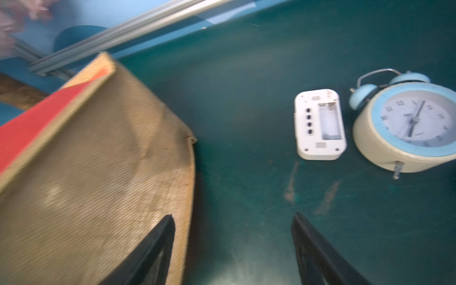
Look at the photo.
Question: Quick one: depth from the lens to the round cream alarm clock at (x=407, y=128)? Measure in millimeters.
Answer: 164mm

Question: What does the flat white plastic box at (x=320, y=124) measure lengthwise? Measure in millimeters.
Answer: 91mm

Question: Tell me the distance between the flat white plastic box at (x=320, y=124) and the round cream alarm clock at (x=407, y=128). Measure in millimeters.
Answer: 78mm

